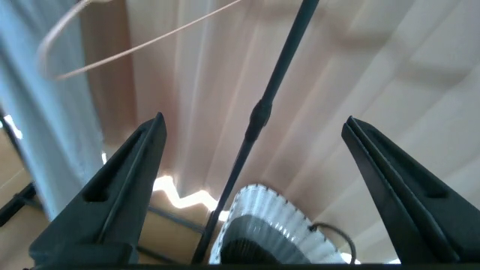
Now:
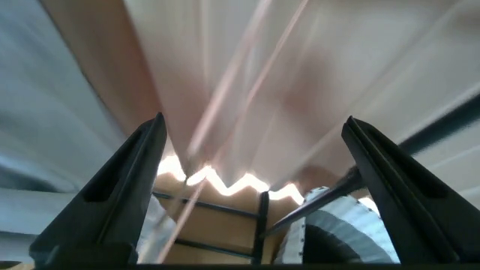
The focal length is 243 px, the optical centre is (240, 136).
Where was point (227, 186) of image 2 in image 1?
[180, 196]
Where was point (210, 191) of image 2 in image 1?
[163, 200]
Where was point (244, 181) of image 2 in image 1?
[198, 197]
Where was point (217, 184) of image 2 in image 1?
[171, 193]
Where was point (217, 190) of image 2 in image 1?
[169, 201]
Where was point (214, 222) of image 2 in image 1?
[160, 229]
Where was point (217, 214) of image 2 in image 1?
[165, 222]
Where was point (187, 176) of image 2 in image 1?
hidden
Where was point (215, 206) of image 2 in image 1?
[165, 214]
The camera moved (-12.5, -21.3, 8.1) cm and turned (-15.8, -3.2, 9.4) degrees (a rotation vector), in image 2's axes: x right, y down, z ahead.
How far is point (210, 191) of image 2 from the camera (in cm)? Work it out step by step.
Match in image 1: (163, 200)
Lens distortion: small
With the camera's turn undone = (163, 200) rotated by (15.8, 3.2, -9.4) degrees = (186, 141)
Disparity in y = 141 − 191 = -50 px
Pixels from centre = 141 − 136 = 5 px
Depth = (focal length × move down − pixels from centre × move ahead) / disparity = (243 × (-21.3) − 5 × 8.1) / (-50) = (-5175.9 − 40.5) / (-50) = -5216.4 / (-50) = 104.3 cm
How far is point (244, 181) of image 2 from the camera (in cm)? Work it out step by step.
Match in image 1: (198, 197)
Lens distortion: small
With the camera's turn undone = (198, 197) rotated by (15.8, 3.2, -9.4) degrees = (218, 134)
Disparity in y = 134 − 181 = -47 px
Pixels from centre = 134 − 136 = -2 px
Depth = (focal length × move down − pixels from centre × move ahead) / disparity = (243 × (-21.3) − (-2) × 8.1) / (-47) = (-5175.9 − (-16.2)) / (-47) = -5159.7 / (-47) = 109.8 cm
